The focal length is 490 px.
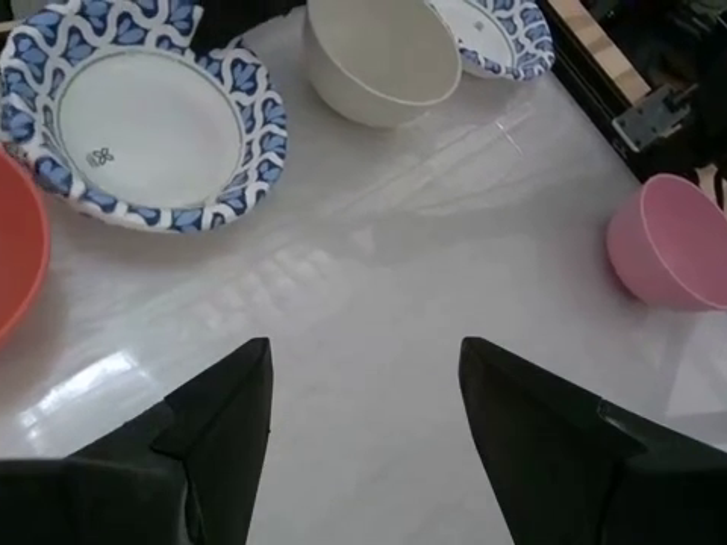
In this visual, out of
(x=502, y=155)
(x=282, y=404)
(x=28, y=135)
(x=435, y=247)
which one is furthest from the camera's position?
(x=502, y=155)

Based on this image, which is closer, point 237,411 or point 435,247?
point 237,411

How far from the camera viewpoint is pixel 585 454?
6.5 cm

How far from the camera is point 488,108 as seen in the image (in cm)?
58.8

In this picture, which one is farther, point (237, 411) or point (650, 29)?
point (650, 29)

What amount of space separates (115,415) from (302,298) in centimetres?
15.2

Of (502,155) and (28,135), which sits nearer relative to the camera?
(28,135)

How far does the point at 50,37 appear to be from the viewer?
304mm

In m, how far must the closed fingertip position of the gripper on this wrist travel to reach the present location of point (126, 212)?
0.23

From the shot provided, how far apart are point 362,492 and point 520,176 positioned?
1.260 ft

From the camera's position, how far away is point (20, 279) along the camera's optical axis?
0.26 m

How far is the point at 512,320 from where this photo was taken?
18.33 inches

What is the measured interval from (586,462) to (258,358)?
5.6 cm

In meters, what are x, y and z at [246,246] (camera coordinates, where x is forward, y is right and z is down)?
(0.370, -0.091, -0.020)

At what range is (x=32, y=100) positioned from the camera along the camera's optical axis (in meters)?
0.29

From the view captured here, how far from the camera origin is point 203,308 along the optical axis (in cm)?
33.6

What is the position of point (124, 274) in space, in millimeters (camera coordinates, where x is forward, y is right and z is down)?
(320, -163, 2)

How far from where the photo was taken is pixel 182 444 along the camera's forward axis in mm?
60

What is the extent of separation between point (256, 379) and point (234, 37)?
33.6 cm

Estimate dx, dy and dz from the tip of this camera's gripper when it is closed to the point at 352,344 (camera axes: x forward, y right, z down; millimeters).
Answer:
(268, -10, 35)

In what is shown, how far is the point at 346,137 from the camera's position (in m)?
0.46

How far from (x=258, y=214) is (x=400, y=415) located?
19.1 cm

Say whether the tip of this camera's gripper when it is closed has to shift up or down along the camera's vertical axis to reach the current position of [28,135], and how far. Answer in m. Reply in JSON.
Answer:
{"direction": "up", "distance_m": 0.103}

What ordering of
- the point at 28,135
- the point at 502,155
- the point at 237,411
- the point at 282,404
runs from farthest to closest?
the point at 502,155
the point at 282,404
the point at 28,135
the point at 237,411

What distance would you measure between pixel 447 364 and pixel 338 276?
116 millimetres

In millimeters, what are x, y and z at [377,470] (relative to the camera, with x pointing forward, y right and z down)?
(346, 9, 140)

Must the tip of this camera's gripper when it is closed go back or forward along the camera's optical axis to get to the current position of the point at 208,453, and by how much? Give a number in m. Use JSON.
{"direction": "back", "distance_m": 0.047}
